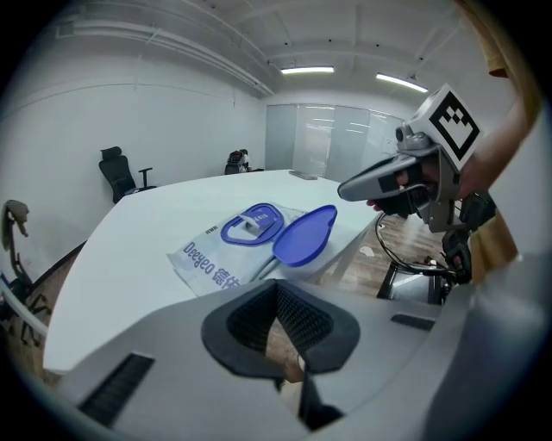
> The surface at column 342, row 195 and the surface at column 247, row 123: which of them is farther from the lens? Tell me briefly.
The surface at column 247, row 123 is farther.
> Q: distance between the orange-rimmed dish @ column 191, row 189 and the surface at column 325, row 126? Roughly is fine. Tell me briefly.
No orange-rimmed dish in view, so I can't say.
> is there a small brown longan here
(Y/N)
N
